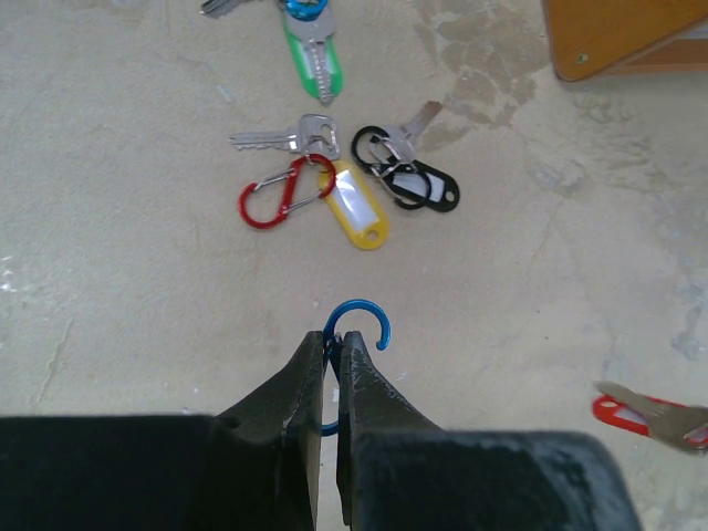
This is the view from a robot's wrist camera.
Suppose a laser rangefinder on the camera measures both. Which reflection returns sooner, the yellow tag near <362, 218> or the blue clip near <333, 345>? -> the blue clip
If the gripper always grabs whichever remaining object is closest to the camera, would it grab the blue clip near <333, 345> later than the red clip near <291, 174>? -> no
